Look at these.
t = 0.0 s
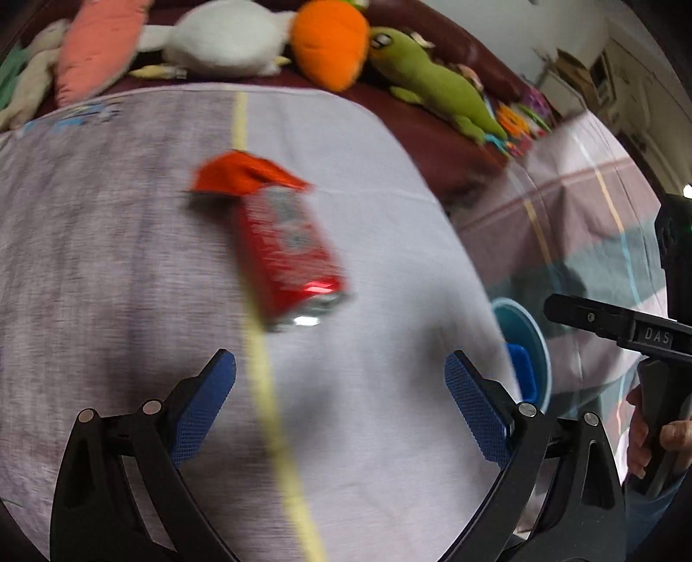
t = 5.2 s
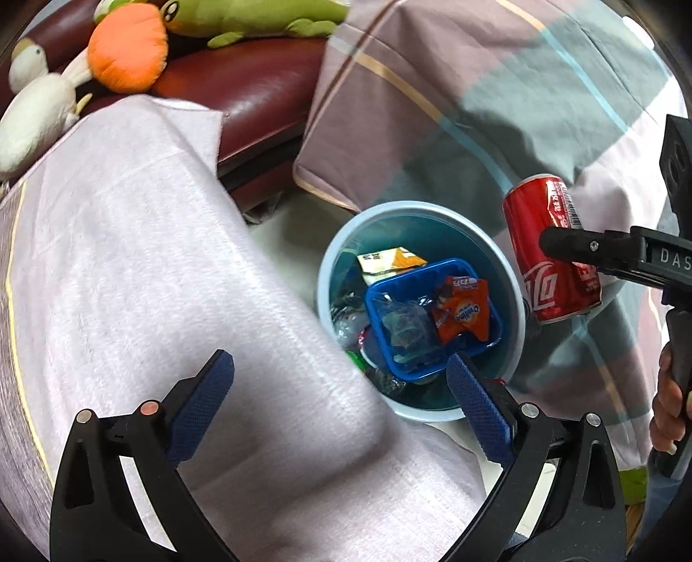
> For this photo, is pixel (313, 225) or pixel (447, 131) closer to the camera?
pixel (447, 131)
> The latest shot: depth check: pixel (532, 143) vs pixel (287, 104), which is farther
pixel (287, 104)
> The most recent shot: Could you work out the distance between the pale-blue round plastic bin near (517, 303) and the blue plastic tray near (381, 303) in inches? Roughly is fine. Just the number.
6
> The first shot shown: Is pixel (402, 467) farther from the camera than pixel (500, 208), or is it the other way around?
pixel (500, 208)
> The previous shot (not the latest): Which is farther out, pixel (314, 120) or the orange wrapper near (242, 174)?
pixel (314, 120)
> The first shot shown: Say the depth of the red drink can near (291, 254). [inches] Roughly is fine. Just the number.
6
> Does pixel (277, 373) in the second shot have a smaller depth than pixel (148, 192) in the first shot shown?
yep
